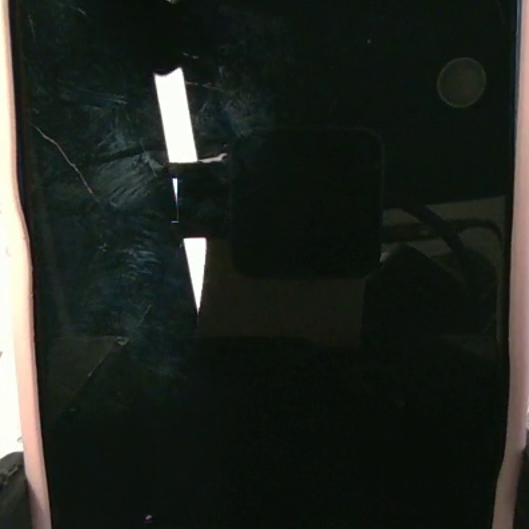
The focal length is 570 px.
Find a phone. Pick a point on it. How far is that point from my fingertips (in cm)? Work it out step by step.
Where the fingertips would meet: pixel (276, 479), depth ≈ 9.5 cm
Phone: pixel (271, 284), depth ≈ 8.2 cm
Forward = object depth - fingertip depth = 8.2 - 9.5 = -1.3 cm
Right of the fingertips ≈ -0.1 cm
Down from the fingertips ≈ -3.3 cm
Distance = √(forward² + right² + down²) = √((-1.3)² + (-0.1)² + (-3.3)²) = 3.5 cm
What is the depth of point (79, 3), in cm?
7.7
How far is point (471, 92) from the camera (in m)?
0.080
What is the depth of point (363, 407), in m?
0.083
